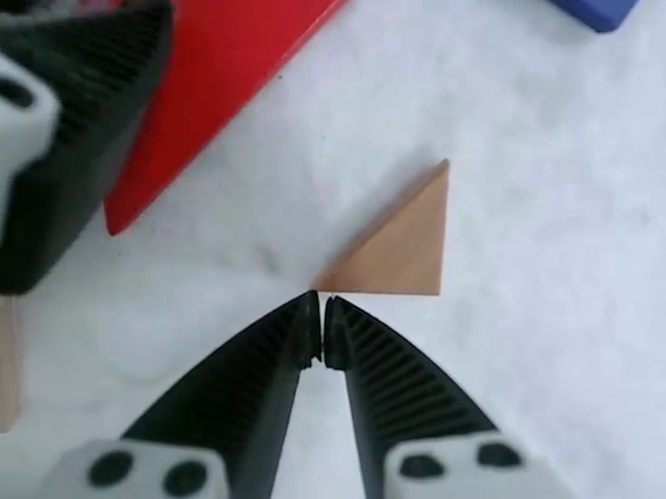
- I'm trying to tell which is farther from the camera, the tan triangle near column 401, row 256 or the surface at column 483, row 422. Tell me briefly.
- The tan triangle near column 401, row 256 is the more distant one.
- Does the surface at column 273, row 427 appear deeper in the image than the surface at column 498, row 202? Write 1 for yes and 0 for no.
- 0
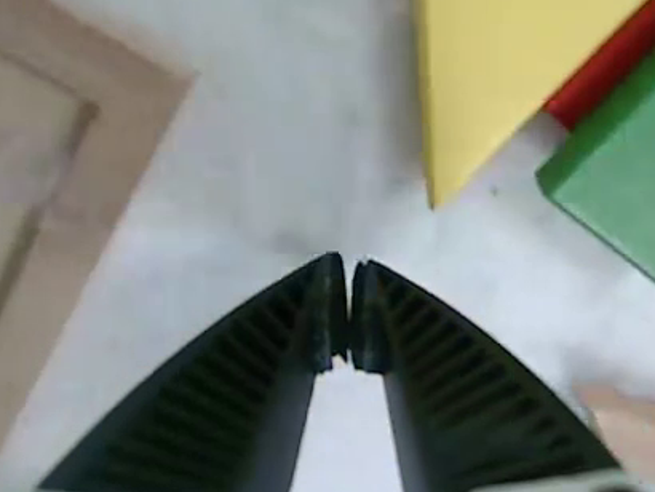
- I'm trying to tell which is farther from the camera, the surface at column 15, row 376 or the surface at column 611, row 210. Tell me briefly.
- The surface at column 15, row 376 is the more distant one.
- Does the surface at column 115, row 448 appear deeper in the image than the surface at column 591, row 420? Write 1 for yes and 0 for no.
- 0
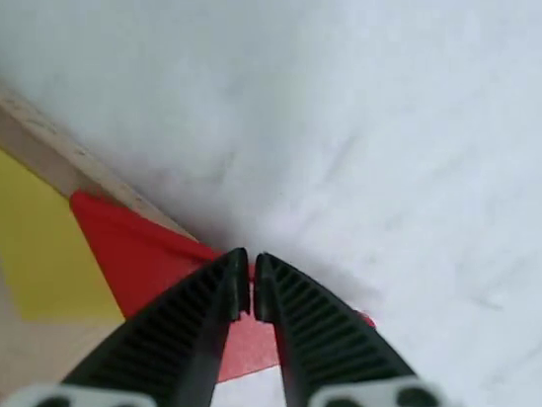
- I'm trying to tell which is farther from the camera, the surface at column 347, row 369 or the yellow triangle near column 27, row 230. Tell me briefly.
- The yellow triangle near column 27, row 230 is the more distant one.
